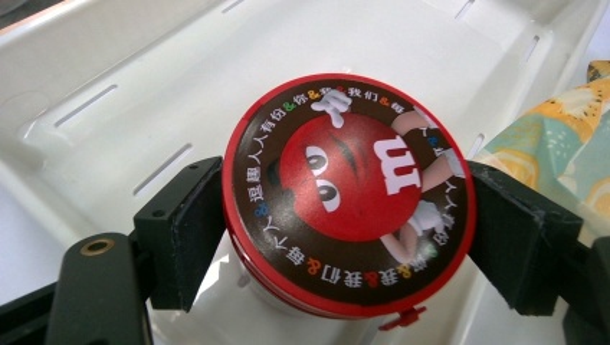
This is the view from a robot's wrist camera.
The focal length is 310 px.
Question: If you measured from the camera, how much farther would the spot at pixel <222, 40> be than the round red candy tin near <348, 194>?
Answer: It's 12 cm farther away.

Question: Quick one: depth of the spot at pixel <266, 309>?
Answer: 13 cm from the camera.

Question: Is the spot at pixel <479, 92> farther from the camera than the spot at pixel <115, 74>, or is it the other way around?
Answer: The farther one is the spot at pixel <479, 92>.

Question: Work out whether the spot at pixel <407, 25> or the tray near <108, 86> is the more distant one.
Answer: the spot at pixel <407, 25>

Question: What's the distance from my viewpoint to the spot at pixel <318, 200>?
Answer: About 7 cm from the camera.

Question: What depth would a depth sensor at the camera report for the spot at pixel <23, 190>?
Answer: 14 cm from the camera.

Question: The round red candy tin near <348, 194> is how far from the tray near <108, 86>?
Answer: I get 16 cm.

